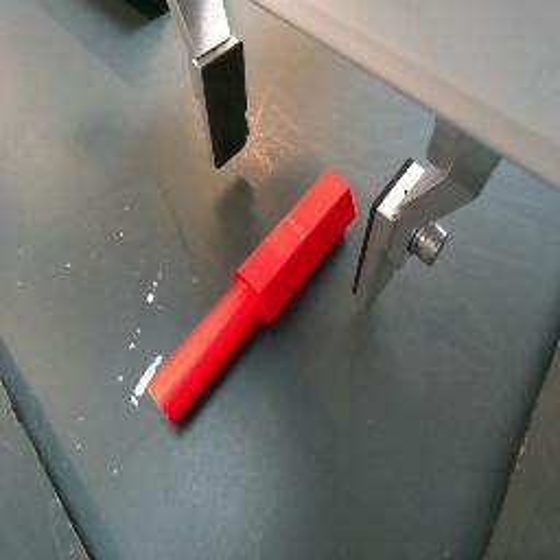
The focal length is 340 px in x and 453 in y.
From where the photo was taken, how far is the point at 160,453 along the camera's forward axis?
123mm

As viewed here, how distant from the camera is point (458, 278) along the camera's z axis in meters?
0.149

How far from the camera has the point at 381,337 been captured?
0.139 m

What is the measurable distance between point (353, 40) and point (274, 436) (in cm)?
9.8

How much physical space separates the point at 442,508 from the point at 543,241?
0.107 m

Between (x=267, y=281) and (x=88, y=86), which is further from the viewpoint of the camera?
(x=88, y=86)

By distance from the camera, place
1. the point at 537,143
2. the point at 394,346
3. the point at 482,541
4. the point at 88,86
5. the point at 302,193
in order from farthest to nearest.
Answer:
the point at 88,86 → the point at 302,193 → the point at 394,346 → the point at 482,541 → the point at 537,143

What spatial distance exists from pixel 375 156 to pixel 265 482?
132 mm

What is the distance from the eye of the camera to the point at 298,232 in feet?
0.450

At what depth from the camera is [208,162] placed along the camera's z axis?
182 mm

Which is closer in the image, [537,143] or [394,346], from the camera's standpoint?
[537,143]

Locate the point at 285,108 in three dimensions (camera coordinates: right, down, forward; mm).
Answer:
(7, -75, 198)

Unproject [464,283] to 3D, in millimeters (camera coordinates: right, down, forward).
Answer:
(84, 1, 148)

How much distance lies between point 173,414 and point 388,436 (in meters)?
0.077

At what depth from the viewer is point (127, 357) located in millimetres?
139

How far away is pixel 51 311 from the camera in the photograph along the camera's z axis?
0.148 meters

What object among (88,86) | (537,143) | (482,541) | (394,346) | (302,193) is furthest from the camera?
(88,86)

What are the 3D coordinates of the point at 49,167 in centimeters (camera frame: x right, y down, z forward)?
(-12.2, -4.6, 18.4)

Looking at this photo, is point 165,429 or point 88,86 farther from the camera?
point 88,86

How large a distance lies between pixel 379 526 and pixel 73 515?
0.342ft

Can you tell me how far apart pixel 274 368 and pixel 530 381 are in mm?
99

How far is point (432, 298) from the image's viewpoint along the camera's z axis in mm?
146

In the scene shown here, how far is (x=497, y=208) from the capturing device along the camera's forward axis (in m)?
0.164
